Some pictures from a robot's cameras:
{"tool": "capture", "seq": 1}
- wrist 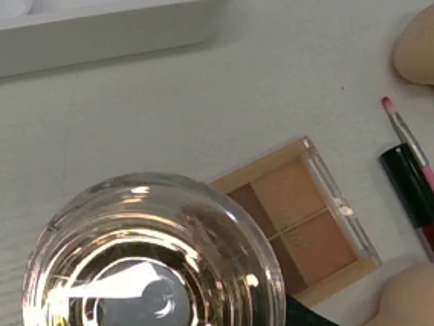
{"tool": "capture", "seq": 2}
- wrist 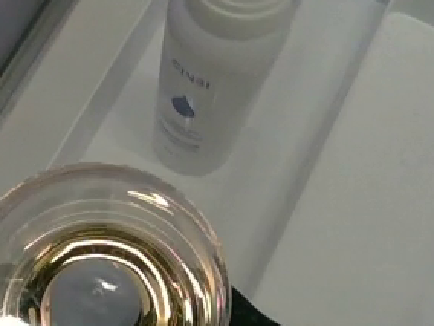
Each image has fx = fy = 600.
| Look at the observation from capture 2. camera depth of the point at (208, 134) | 26.2cm |
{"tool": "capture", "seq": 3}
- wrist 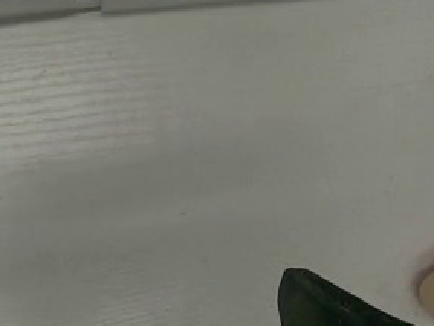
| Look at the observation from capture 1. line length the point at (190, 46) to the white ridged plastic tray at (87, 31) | 5.8cm |
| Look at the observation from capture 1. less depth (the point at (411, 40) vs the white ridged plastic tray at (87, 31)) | the white ridged plastic tray at (87, 31) |
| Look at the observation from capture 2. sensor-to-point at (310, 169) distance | 31.7cm |
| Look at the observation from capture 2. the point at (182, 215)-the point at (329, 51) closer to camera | the point at (182, 215) |
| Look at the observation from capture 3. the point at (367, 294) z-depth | 31.6cm |
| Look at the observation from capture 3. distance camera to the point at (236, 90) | 29.6cm |
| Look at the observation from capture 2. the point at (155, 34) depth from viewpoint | 33.7cm |
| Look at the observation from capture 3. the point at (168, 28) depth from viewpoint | 28.7cm |
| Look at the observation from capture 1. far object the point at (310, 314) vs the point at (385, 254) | the point at (385, 254) |
